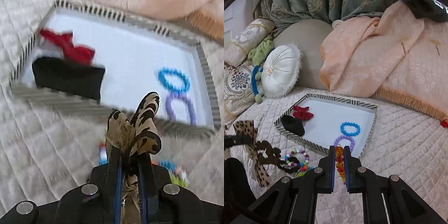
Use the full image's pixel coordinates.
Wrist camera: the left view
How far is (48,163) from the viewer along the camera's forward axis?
0.247m

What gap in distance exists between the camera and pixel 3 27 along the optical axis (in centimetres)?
35.1

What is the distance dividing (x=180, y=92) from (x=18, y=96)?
0.901 ft

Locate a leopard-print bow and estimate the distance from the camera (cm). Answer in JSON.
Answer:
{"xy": [133, 131], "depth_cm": 12.1}

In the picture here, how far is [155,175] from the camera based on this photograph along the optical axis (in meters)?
0.092

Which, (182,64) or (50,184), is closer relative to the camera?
(50,184)

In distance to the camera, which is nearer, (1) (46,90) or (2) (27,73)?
(1) (46,90)

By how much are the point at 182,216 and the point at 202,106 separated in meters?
0.340

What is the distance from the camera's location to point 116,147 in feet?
0.416

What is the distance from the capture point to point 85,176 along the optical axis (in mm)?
251

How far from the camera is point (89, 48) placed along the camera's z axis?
1.141ft

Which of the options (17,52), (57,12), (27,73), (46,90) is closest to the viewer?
(46,90)

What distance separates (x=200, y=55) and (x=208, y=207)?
41.3cm

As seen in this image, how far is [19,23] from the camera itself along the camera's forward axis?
0.367m

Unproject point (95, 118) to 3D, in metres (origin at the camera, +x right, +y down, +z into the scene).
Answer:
(-0.024, 0.010, 0.300)

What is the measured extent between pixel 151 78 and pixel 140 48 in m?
0.076

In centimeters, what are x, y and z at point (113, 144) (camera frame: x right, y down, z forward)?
(0.1, 2.0, 12.9)

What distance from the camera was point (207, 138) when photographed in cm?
33.6
